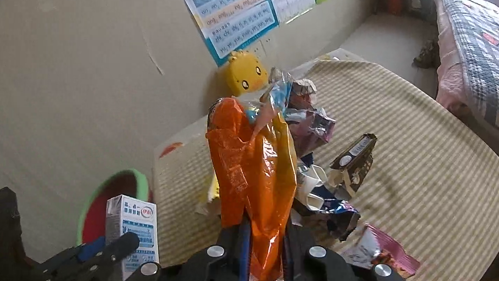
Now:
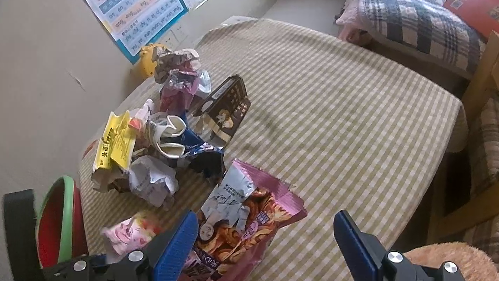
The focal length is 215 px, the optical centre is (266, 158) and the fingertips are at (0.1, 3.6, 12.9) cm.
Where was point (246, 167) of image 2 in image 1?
[376, 231]
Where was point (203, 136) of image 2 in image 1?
[331, 188]
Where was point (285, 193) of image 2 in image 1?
[402, 256]
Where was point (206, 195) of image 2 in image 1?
[327, 245]
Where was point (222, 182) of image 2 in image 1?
[359, 243]
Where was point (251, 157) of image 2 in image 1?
[371, 217]
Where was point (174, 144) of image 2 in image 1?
[313, 195]
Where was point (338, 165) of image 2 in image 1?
[438, 239]
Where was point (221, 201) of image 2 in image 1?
[356, 259]
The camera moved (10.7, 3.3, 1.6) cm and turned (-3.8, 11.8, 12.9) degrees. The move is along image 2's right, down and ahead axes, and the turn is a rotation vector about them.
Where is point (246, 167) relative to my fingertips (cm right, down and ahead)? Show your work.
Same point in image 1: (376, 231)
Lens distortion: too large to triangulate
Depth by eye ~ 18.4 cm
Right of the camera = (x - centre x) * depth / focal length = (246 - 266) * 18.4 / 215 = -1.7 cm
Down from the camera = (y - centre y) * depth / focal length = (167 - 158) * 18.4 / 215 = 0.8 cm
From the fingertips = (right, down, depth) - fingertips = (-1.7, 0.8, 18.4) - (0.1, 3.6, 12.9) = (-1.8, -2.8, 5.5) cm
Would closing now pinch that exact spot? no
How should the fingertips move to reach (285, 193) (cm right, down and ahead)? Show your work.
Same point in image 1: (402, 256)
Lens distortion: too large to triangulate
Depth by eye ~ 17.3 cm
Right of the camera = (x - centre x) * depth / focal length = (285 - 266) * 17.3 / 215 = 1.5 cm
Down from the camera = (y - centre y) * depth / focal length = (193 - 158) * 17.3 / 215 = 2.8 cm
From the fingertips = (right, down, depth) - fingertips = (1.5, 2.8, 17.3) - (0.1, 3.6, 12.9) = (1.4, -0.8, 4.4) cm
Would closing now pinch that exact spot? no
